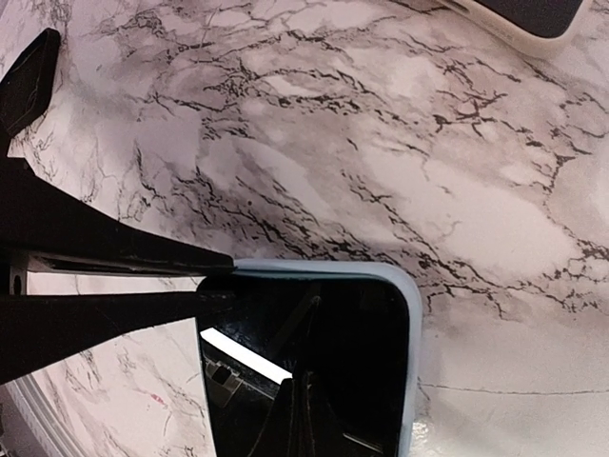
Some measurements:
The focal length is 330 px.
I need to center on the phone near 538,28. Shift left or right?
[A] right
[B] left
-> [A] right
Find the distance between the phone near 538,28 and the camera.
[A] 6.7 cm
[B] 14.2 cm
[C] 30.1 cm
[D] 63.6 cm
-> [A] 6.7 cm
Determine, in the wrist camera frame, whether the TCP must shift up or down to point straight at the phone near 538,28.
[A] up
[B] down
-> [A] up
